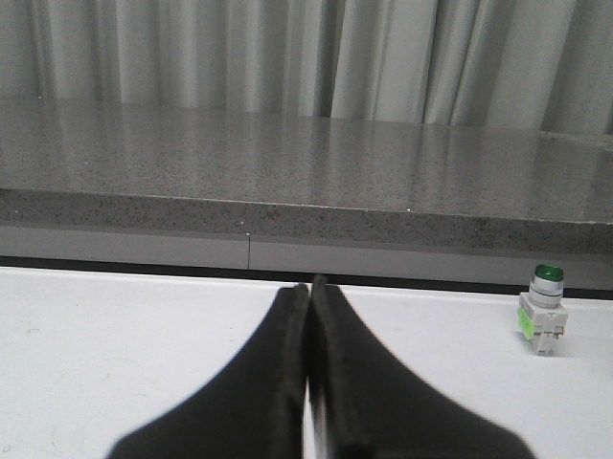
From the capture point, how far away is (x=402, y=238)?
0.524m

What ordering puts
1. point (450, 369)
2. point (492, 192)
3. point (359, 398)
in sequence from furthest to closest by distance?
point (492, 192) → point (450, 369) → point (359, 398)

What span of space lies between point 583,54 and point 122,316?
117.0 cm

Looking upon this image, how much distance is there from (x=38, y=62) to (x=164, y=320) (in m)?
0.919

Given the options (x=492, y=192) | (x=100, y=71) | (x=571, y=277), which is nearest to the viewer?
(x=571, y=277)

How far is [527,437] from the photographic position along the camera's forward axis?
0.350m

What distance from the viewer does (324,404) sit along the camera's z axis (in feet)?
0.263

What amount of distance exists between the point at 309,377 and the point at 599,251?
1.738ft

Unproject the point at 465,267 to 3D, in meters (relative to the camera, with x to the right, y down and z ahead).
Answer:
(0.182, 0.068, 0.546)

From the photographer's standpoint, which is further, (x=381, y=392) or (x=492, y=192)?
(x=492, y=192)

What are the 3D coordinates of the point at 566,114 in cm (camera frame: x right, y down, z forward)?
(64.7, -23.5, 118.2)

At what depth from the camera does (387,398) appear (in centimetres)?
6.9

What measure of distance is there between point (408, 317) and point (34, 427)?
341 millimetres

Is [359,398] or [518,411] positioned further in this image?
[518,411]

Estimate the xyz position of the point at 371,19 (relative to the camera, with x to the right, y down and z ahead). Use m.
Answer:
(0.142, -0.422, 1.054)

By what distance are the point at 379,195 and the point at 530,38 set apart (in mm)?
773

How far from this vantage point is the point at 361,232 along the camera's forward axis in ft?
1.714

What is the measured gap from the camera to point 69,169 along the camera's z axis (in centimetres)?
59.0

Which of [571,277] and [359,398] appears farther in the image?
[571,277]

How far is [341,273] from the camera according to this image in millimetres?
555

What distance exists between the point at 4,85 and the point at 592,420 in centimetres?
124.5

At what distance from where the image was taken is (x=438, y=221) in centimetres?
51.5

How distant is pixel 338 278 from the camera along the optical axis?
55.9 centimetres
